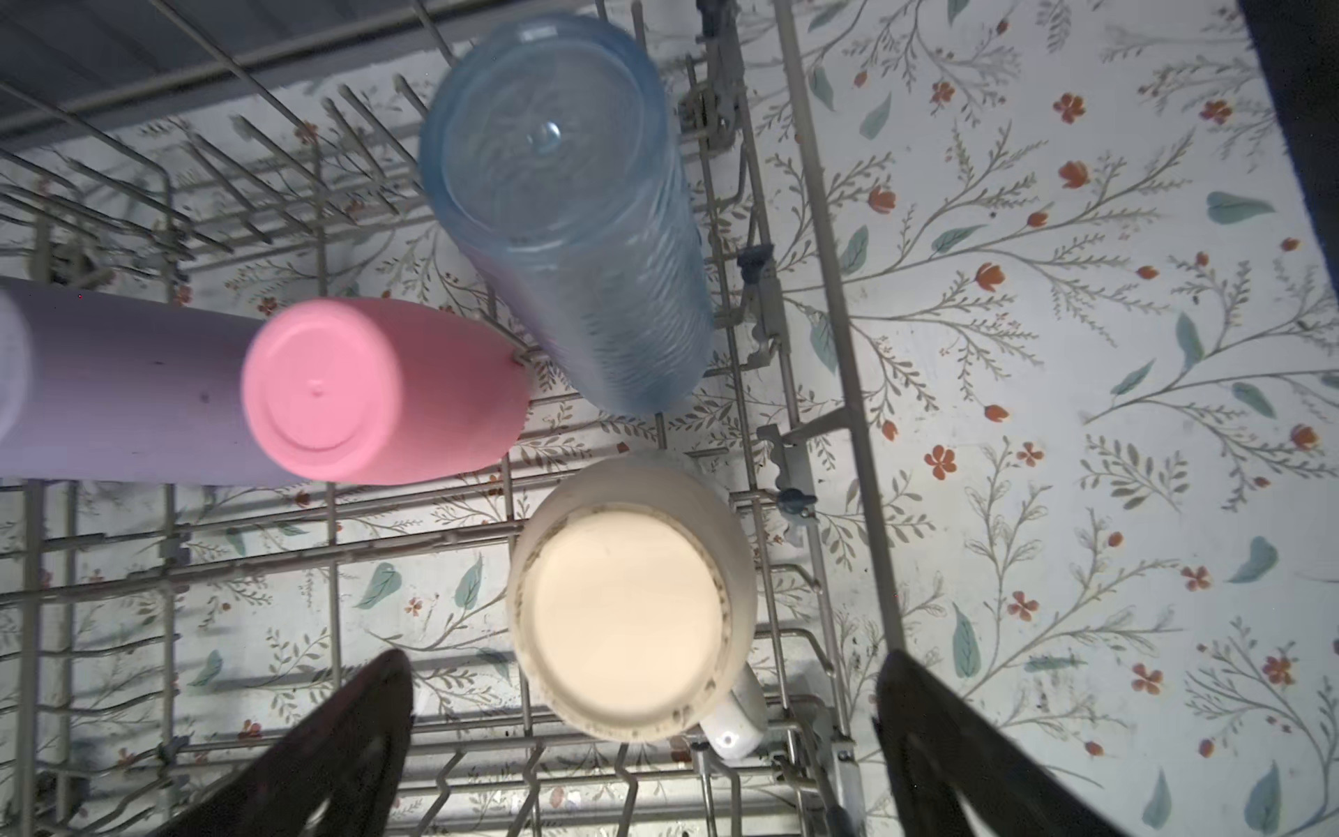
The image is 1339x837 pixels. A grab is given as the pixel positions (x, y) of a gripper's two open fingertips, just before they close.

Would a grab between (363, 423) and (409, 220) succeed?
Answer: No

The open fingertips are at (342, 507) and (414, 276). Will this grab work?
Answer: Yes

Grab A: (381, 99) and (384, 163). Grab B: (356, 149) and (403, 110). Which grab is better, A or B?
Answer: A

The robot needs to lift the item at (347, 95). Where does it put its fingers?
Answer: [[354, 121], [407, 142]]

